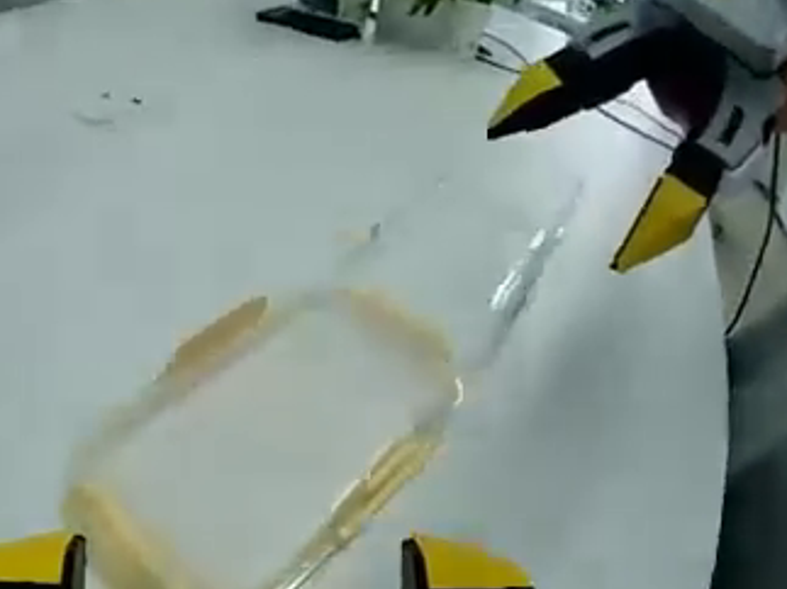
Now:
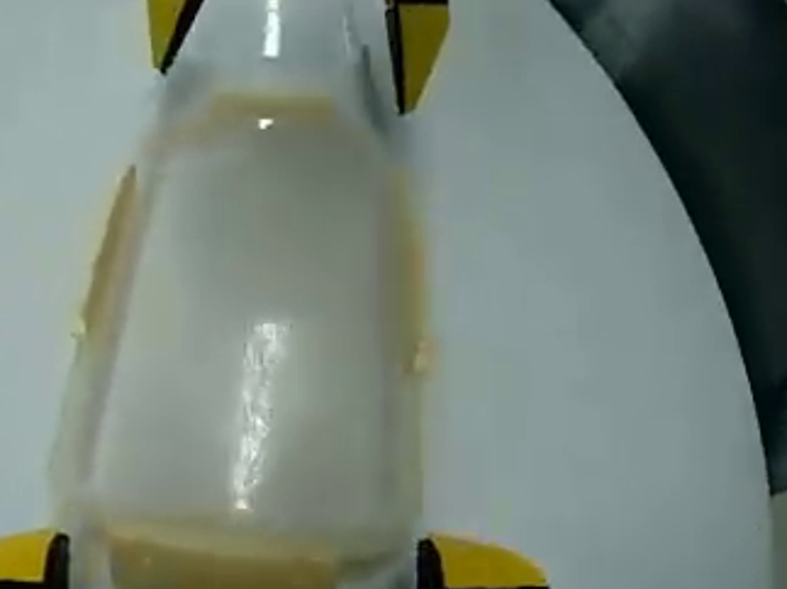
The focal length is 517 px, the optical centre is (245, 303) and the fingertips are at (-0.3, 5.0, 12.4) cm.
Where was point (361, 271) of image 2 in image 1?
[362, 455]
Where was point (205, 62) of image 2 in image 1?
[386, 254]
